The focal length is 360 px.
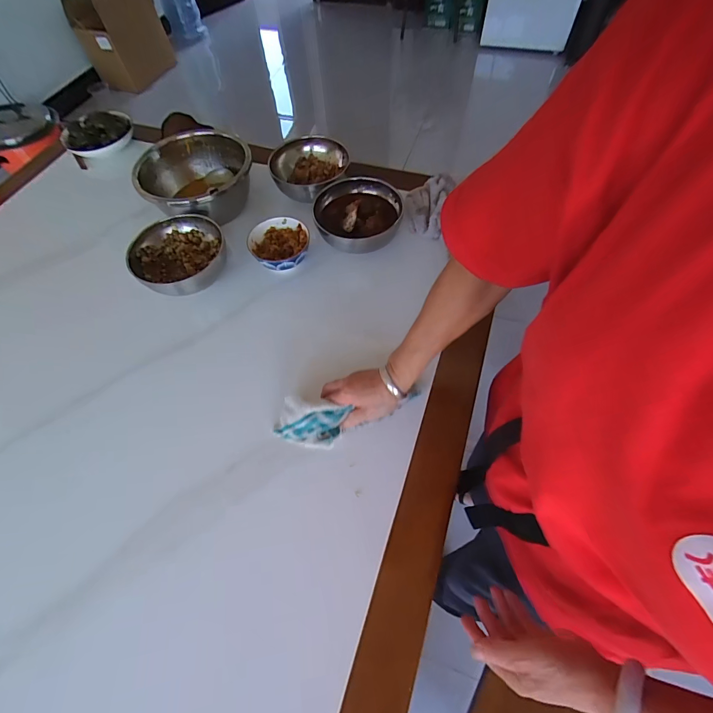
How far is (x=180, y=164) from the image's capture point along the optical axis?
2.663 feet

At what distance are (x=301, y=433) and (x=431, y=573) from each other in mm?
242

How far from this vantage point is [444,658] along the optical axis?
0.900m

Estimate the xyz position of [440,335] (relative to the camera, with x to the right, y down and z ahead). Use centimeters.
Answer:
(10.1, -2.6, 43.2)

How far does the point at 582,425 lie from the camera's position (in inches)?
8.04

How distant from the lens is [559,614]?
0.409 m

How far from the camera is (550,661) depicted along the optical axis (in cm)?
32.5

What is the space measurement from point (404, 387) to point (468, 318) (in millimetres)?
120

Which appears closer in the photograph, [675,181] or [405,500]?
[675,181]

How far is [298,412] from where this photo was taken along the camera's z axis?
499mm

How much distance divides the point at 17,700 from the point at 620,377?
68.2 cm

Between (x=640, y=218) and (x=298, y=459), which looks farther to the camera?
(x=298, y=459)

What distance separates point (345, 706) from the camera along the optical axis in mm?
383

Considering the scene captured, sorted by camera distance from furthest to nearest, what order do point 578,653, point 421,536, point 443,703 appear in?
1. point 443,703
2. point 421,536
3. point 578,653

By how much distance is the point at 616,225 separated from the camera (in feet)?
0.619

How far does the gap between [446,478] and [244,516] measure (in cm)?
28.1

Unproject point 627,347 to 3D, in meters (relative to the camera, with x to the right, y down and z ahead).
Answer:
(0.132, -0.004, 0.173)

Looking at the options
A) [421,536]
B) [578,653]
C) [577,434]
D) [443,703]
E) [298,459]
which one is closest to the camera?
[577,434]

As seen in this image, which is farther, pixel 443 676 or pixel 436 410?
pixel 443 676

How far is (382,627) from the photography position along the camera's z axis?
16.27 inches

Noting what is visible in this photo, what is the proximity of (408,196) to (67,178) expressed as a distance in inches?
35.03

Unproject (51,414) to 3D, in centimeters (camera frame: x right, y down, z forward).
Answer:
(-49.8, 9.4, 58.1)

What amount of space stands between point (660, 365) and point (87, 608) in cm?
64.0
